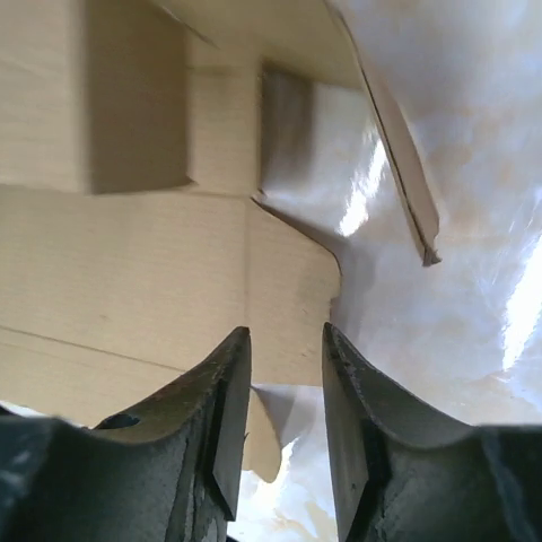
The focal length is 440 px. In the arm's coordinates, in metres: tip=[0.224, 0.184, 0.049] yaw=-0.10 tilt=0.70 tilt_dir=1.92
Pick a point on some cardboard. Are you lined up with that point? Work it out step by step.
Cardboard: pixel (61, 95)
Going straight down, the gripper lands at: (323, 298)
Gap right in the image ≈ -0.037 m
Gap up in the image ≈ 0.071 m
Image right, in the arm's axes = (cos(yaw), sin(yaw)) = (cos(-0.10), sin(-0.10)) = (0.995, -0.100)
Image up, in the arm's axes = (-sin(yaw), cos(yaw)) = (0.100, 0.995)
Move = gap right · image right + gap up · image up = -0.037 · (0.995, -0.100) + 0.071 · (0.100, 0.995) = (-0.030, 0.074) m
New position = tip + move = (0.224, 0.184) + (-0.030, 0.074) = (0.194, 0.258) m
Distance to move = √((-0.030)² + 0.074²) = 0.080 m
Lined up (within 0.02 m)? 0.080 ≥ 0.02, so no
